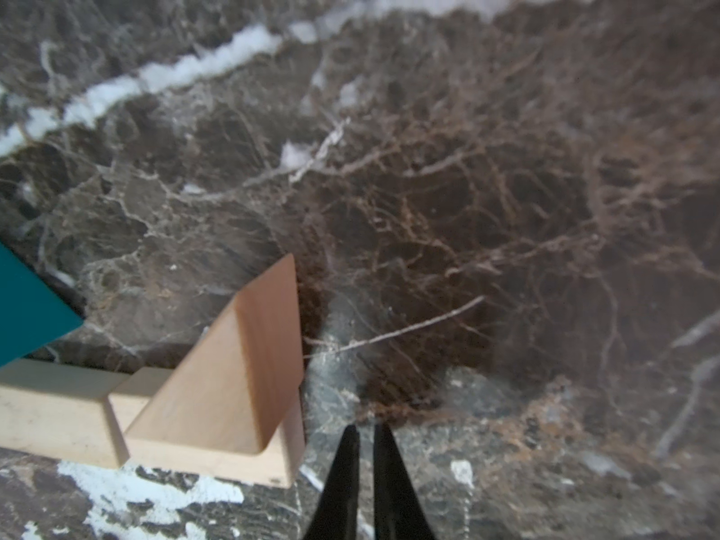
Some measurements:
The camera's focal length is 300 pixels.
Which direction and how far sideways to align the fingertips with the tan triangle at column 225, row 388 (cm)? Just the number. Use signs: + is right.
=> -3.2
